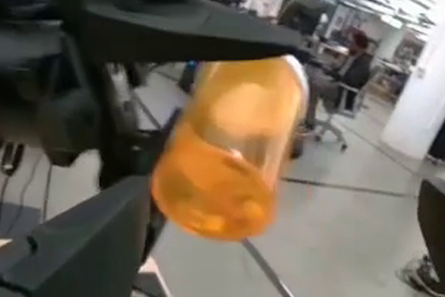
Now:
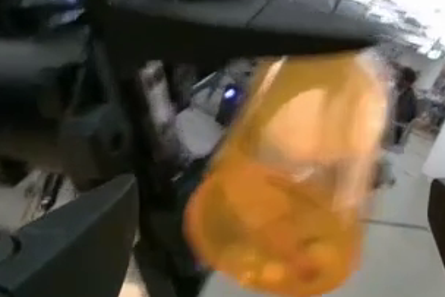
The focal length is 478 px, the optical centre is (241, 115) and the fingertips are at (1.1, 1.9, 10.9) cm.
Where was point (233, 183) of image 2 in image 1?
[186, 156]
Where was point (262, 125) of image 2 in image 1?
[208, 111]
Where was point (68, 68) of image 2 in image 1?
[45, 58]
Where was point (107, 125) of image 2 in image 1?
[80, 106]
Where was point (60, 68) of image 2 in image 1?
[39, 58]
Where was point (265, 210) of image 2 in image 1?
[210, 176]
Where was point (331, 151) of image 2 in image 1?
[262, 132]
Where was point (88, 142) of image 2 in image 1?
[64, 122]
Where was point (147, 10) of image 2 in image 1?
[115, 18]
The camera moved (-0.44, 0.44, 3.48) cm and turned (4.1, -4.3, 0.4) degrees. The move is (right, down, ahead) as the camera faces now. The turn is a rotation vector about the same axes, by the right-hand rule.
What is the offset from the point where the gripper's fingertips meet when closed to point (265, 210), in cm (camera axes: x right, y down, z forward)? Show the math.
In image 1: (210, 176)
Lens distortion: small
Without the rotation = (210, 176) rotated by (-4.1, 4.3, -0.4) degrees = (246, 211)
Parallax in x = 246 - 265 = -19 px
Pixels from centre = 246 - 241 = 5 px
Depth = (focal length · move right - pixels from centre · move ahead) / parallax = (478 · (-0.44) - 5 · 3.48) / (-19) = (-210.32 - 17.4) / (-19) = -227.72 / (-19) = 12.0 cm
Right of the camera = (x - centre x) · depth / focal length = (265 - 241) · 12.0 / 478 = 0.6 cm
Down from the camera = (y - centre y) · depth / focal length = (210 - 115) · 12.0 / 478 = 2.4 cm
Offset = (right, down, depth) - fingertips = (0.6, 2.4, 12.0) - (1.1, 1.9, 10.9) = (-0.5, 0.5, 1.1) cm
Between the fingers? maybe
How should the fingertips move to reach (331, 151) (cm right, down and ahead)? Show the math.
In image 1: (262, 132)
Lens distortion: small
Without the rotation = (262, 132) rotated by (-4.1, 4.3, -0.4) degrees = (299, 166)
Parallax in x = 299 - 331 = -32 px
Pixels from centre = 299 - 241 = 58 px
Depth = (focal length · move right - pixels from centre · move ahead) / parallax = (478 · (-0.44) - 58 · 3.48) / (-32) = (-210.32 - 201.84) / (-32) = -412.16 / (-32) = 12.9 cm
Right of the camera = (x - centre x) · depth / focal length = (331 - 241) · 12.9 / 478 = 2.4 cm
Down from the camera = (y - centre y) · depth / focal length = (151 - 115) · 12.9 / 478 = 1.0 cm
Offset = (right, down, depth) - fingertips = (2.4, 1.0, 12.9) - (1.1, 1.9, 10.9) = (1.3, -0.9, 2.0) cm
Between the fingers? no
